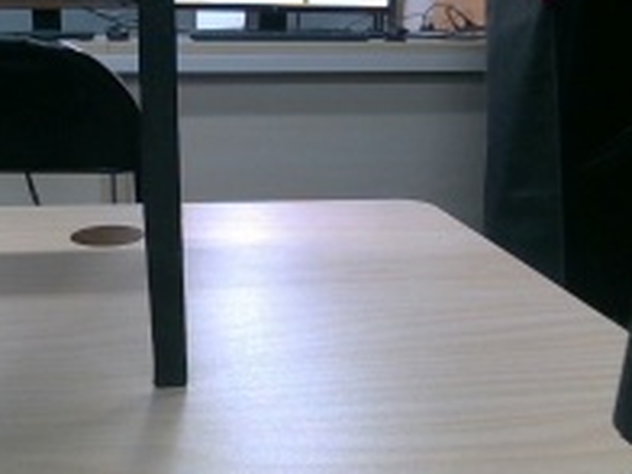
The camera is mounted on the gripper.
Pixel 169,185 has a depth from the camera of 0.3 m.
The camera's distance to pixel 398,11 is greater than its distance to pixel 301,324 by 1.6 m.
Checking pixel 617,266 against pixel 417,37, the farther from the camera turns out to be pixel 417,37.
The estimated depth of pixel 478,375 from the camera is 0.3 m.
